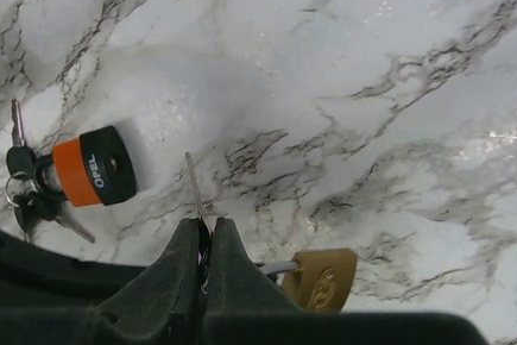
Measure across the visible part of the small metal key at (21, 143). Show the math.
Real span ≈ 4.6 cm
Opposite edges: (21, 111), (21, 179)
Apparent span = 179 - 111 = 68 px
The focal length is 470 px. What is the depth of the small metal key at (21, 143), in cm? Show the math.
Distance = focal length * real span / apparent span = 470 * 4.6 / 68 = 31.8 cm
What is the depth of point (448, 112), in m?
0.231
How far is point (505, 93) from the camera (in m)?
0.221
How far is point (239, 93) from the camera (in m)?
0.261
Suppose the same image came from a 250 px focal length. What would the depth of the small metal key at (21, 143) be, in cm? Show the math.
Distance = focal length * real span / apparent span = 250 * 4.6 / 68 = 16.9 cm
